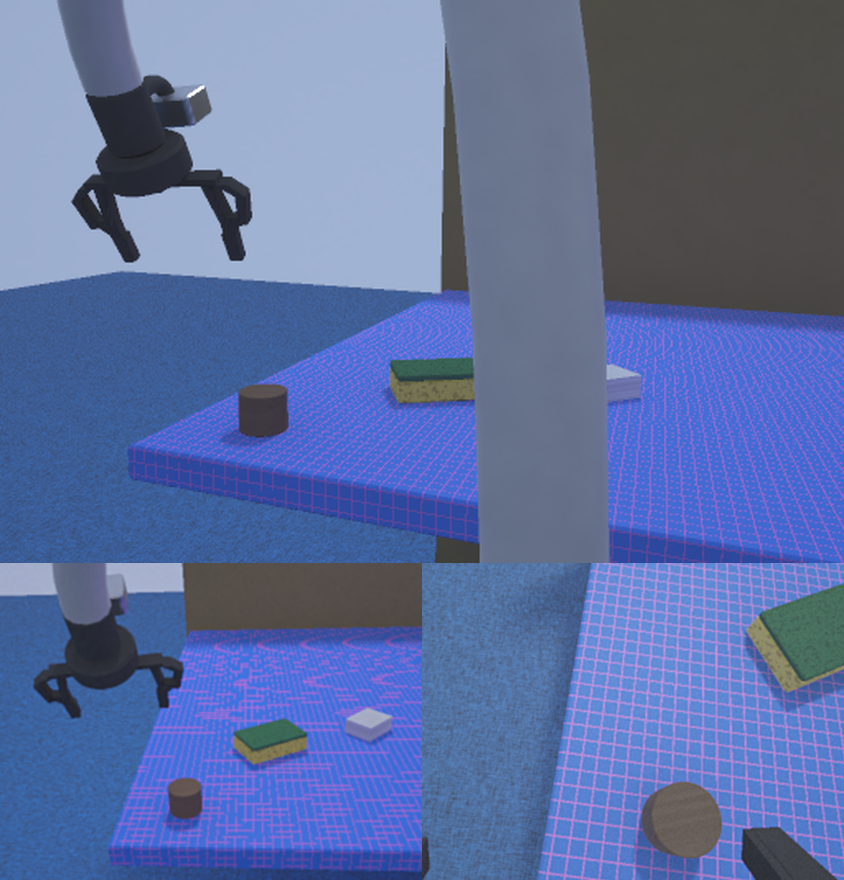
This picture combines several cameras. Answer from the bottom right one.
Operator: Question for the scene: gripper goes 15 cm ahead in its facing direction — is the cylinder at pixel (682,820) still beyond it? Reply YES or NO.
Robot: NO
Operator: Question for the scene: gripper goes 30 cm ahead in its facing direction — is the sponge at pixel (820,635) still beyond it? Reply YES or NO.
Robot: NO
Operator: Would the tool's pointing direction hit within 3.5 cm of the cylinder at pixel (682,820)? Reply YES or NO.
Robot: NO
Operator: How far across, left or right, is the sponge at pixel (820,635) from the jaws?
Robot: The left/right displacement of the sponge at pixel (820,635) relative to the tool tip is 0.179 m right.
